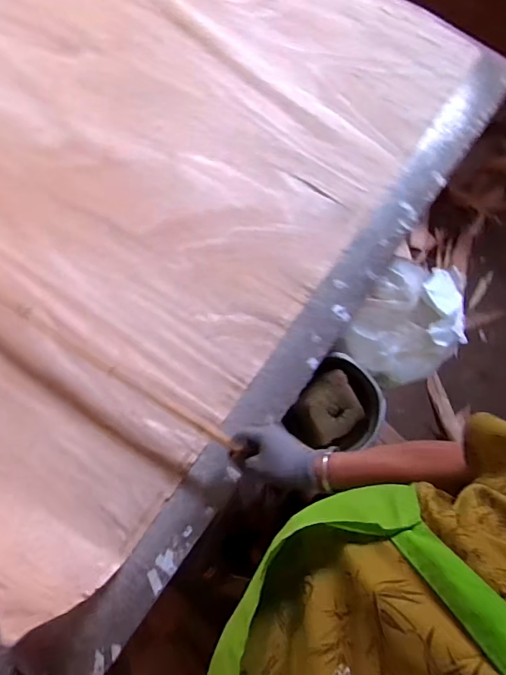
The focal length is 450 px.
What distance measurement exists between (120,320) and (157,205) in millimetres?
215

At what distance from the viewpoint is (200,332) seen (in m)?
0.716

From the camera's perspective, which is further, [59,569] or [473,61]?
[473,61]

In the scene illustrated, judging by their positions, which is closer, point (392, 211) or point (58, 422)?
point (58, 422)

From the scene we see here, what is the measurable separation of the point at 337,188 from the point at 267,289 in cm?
21.9

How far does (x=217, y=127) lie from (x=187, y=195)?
14.4 cm

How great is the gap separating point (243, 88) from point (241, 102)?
32mm

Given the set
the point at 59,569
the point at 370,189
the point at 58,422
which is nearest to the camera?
the point at 59,569

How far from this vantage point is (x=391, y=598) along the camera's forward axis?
25.7cm

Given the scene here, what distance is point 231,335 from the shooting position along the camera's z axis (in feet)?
2.356

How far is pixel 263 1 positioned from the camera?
876mm

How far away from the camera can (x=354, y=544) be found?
1.044 feet

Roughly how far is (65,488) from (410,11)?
105.2 centimetres

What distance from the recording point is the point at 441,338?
728 millimetres

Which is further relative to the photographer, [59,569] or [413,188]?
[413,188]

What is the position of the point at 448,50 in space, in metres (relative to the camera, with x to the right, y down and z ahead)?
(0.366, -0.538, 0.843)

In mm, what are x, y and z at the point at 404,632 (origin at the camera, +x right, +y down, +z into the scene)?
(79, 155, 236)

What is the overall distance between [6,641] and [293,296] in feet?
1.858

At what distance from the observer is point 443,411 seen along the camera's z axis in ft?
4.766

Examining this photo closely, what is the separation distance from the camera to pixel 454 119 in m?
0.828

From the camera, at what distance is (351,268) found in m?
0.760

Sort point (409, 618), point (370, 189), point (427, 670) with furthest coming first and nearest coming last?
point (370, 189)
point (409, 618)
point (427, 670)

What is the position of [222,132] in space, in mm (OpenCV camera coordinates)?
(-54, -364, 798)
